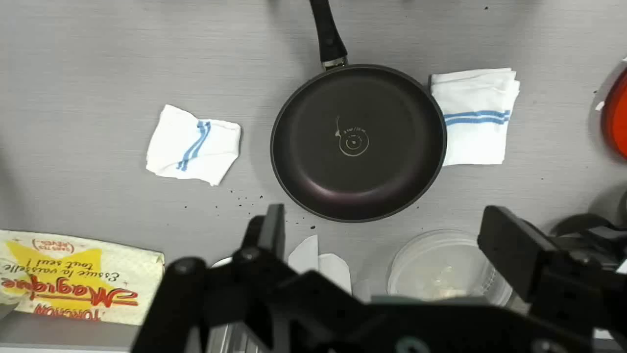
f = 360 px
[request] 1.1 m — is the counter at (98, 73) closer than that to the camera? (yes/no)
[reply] yes
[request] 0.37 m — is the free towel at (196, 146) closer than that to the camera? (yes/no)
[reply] no
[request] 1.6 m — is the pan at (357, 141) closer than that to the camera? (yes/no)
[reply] yes
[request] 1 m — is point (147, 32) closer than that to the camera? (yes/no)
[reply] yes
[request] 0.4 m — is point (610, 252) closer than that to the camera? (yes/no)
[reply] no
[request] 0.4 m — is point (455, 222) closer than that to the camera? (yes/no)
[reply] no
